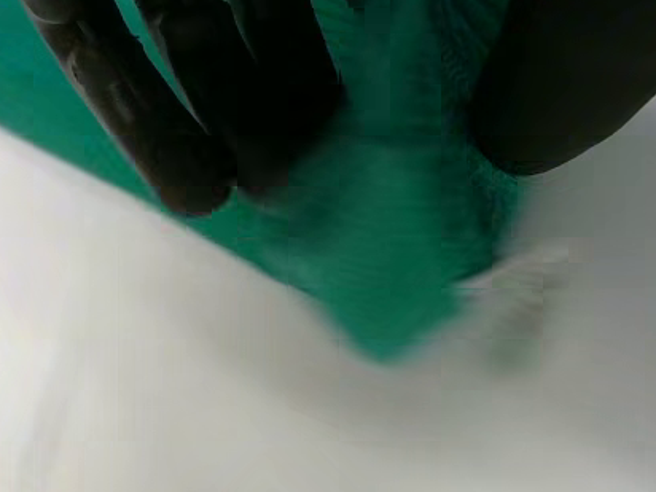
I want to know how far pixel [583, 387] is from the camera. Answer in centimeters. 14.8
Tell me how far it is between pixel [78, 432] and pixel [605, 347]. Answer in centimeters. 18.2
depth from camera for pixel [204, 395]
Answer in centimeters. 20.5
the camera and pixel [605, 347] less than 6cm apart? no
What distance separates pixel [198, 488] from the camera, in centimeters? 20.4
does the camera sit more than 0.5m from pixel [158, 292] no
